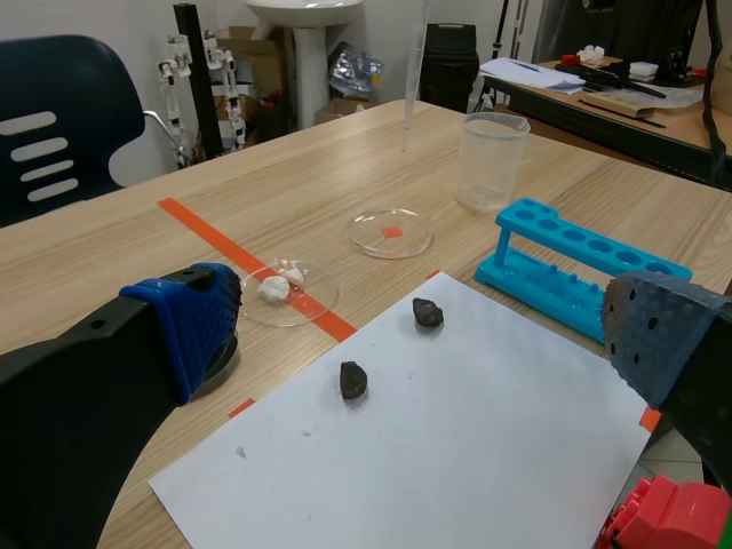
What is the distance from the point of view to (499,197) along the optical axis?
0.537 metres

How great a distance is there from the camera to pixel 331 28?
2098 millimetres

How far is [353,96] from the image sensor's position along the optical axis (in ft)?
7.523

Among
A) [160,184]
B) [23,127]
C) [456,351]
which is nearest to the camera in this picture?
[456,351]

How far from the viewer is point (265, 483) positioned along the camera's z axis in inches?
10.75

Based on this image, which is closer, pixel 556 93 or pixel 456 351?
pixel 456 351

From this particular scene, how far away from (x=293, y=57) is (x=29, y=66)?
1.436 metres

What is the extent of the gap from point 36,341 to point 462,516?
0.352 metres

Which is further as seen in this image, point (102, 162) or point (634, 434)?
point (102, 162)

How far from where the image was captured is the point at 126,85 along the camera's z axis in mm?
992

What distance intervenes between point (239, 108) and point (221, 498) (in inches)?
79.12

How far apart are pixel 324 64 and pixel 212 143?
67.4 centimetres

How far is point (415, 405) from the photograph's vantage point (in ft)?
1.052

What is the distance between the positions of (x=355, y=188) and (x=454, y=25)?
201.3 cm

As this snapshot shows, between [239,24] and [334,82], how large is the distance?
1.633 feet

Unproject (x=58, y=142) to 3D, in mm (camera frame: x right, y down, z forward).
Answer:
(-669, -302, 957)

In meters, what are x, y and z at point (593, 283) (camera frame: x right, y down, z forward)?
(0.218, 0.000, 0.439)

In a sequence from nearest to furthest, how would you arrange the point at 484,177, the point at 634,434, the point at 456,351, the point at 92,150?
1. the point at 634,434
2. the point at 456,351
3. the point at 484,177
4. the point at 92,150

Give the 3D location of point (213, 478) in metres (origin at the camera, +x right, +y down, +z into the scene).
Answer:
(-0.096, 0.120, 0.274)

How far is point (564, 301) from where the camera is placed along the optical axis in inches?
15.60

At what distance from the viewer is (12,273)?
428mm

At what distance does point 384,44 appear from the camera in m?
2.377

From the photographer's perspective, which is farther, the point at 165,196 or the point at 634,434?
the point at 165,196
